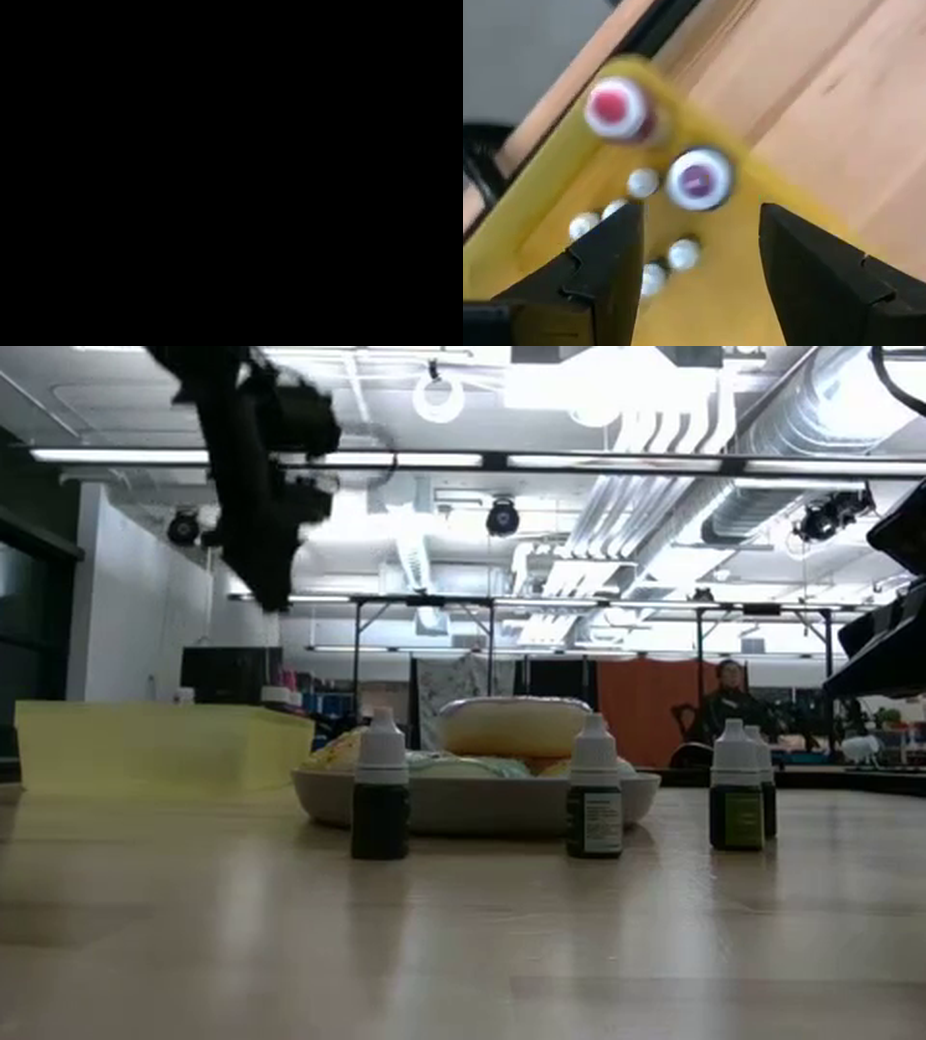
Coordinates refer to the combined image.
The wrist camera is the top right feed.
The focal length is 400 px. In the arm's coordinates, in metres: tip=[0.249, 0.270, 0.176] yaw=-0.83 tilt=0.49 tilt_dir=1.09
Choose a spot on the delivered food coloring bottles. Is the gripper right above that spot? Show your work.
Delivered food coloring bottles: at (646, 180)
Going straight down, the gripper lands at: (733, 207)
Gap right in the image ≈ -0.052 m
Gap up in the image ≈ 0.019 m
Image right, in the arm's axes = (cos(yaw), sin(yaw)) = (cos(-0.83), sin(-0.83)) = (0.675, -0.738)
Image up, in the arm's axes = (-sin(yaw), cos(yaw)) = (0.738, 0.675)
Move = gap right × image right + gap up × image up = -0.052 × (0.675, -0.738) + 0.019 × (0.738, 0.675) = (-0.021, 0.051) m
Target = tip + move = (0.249, 0.270) + (-0.021, 0.051) = (0.228, 0.321) m
Length of the move = √((-0.021)² + 0.051²) = 0.055 m
Lined up (within 0.02 m)? 0.055 ≥ 0.02, so no
